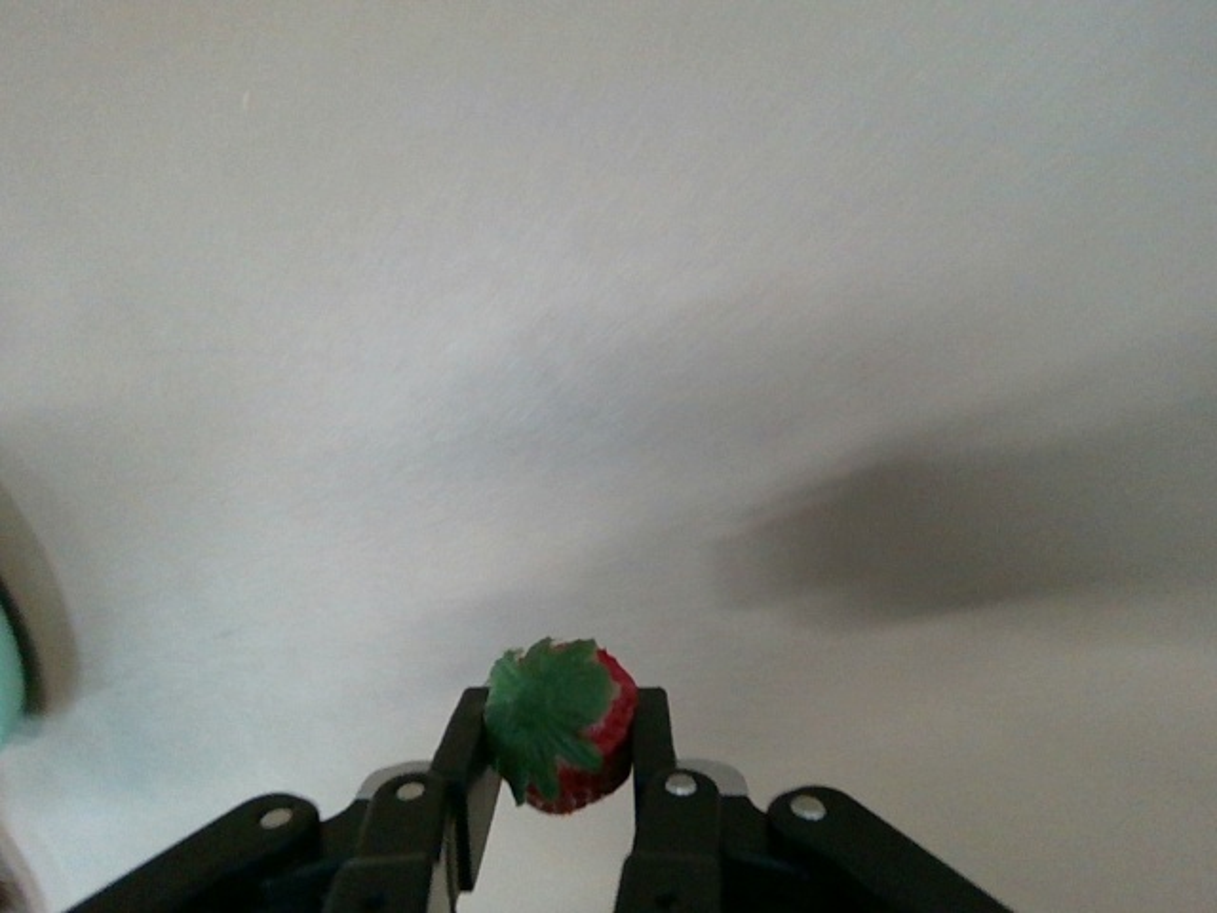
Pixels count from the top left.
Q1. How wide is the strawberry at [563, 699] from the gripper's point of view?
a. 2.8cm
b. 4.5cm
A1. a. 2.8cm

